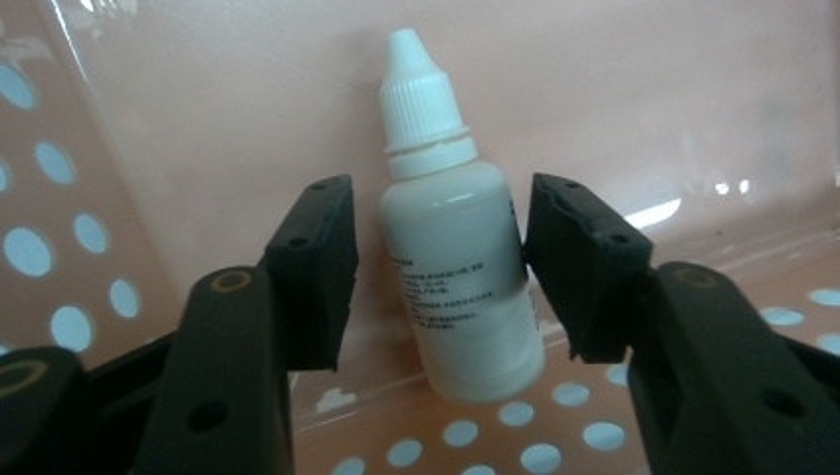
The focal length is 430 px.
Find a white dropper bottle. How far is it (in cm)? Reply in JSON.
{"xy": [446, 204], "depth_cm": 9.0}
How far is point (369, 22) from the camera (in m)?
0.107
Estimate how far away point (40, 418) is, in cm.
4.9
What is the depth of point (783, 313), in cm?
11.4
